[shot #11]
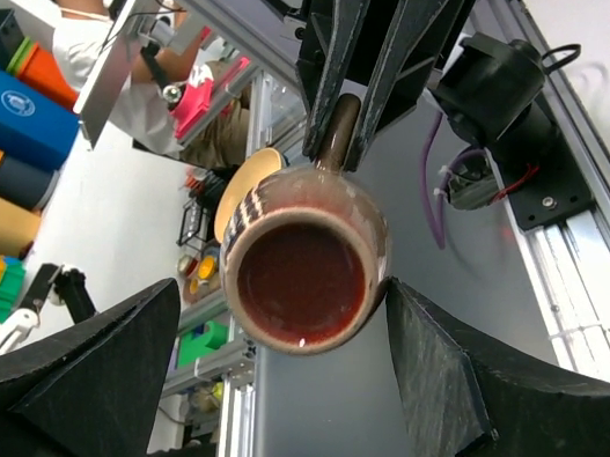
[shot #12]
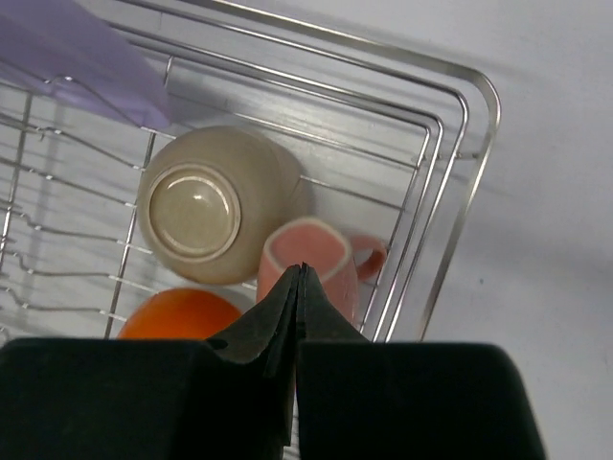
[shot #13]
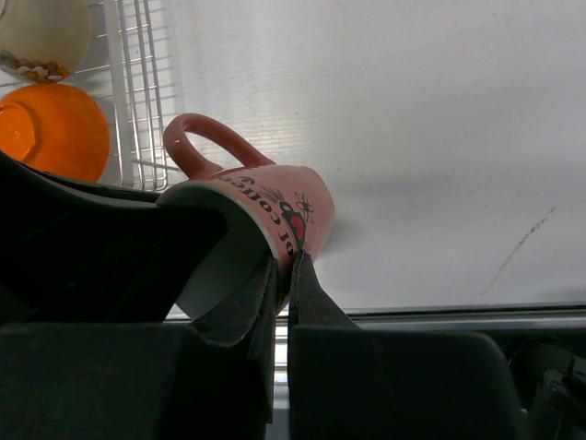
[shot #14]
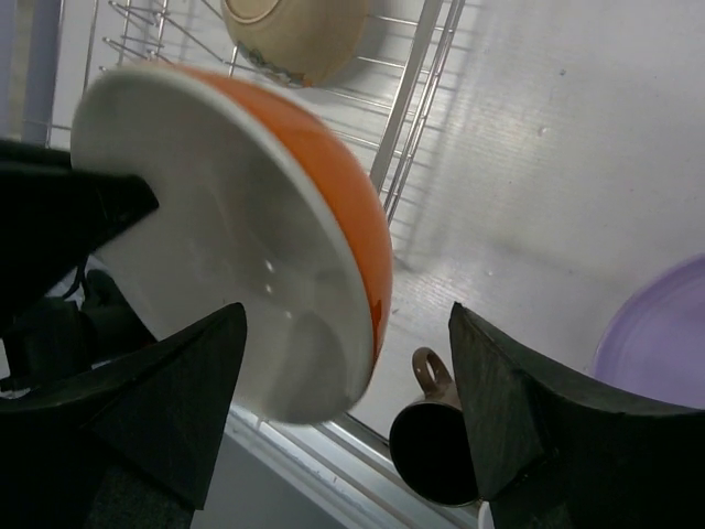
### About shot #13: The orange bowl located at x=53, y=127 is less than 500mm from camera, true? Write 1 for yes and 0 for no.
1

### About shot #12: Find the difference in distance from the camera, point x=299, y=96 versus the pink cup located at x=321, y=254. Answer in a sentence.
Behind the pink cup located at x=321, y=254, at a greater camera distance, sits point x=299, y=96, by 92mm.

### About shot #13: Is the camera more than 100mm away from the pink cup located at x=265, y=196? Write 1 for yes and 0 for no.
1

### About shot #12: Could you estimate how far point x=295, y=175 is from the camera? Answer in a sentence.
The range from the camera to point x=295, y=175 is 262mm.

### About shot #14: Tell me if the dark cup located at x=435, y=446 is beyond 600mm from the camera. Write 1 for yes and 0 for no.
0

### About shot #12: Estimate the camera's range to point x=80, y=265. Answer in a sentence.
The z-distance from the camera to point x=80, y=265 is 331mm.

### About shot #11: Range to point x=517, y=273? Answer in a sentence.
The distance from the camera to point x=517, y=273 is 450mm.

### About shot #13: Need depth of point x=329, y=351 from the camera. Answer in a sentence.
Point x=329, y=351 has a depth from the camera of 33mm.

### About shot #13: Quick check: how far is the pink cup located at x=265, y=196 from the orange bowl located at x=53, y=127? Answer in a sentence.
The pink cup located at x=265, y=196 and the orange bowl located at x=53, y=127 are 282mm apart.

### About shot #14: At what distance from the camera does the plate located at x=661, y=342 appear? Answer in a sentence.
Relative to the camera, the plate located at x=661, y=342 sits at a depth of 276mm.

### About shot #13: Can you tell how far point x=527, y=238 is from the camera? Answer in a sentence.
The distance from the camera to point x=527, y=238 is 321mm.

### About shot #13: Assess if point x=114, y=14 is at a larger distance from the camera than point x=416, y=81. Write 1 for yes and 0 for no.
1

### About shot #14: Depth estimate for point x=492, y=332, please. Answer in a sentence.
The range from the camera to point x=492, y=332 is 116mm.

